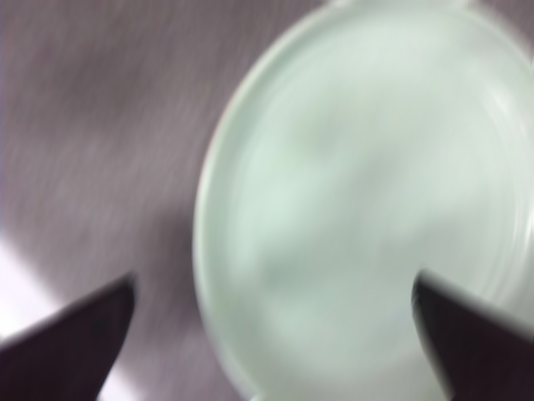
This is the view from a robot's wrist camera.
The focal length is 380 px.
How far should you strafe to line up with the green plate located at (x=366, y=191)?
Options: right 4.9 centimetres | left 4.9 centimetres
right 4.9 centimetres
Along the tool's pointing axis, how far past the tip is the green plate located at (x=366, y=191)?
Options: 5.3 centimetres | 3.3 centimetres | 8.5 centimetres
8.5 centimetres
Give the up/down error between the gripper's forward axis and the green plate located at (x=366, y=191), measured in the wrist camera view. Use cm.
up 0.3 centimetres
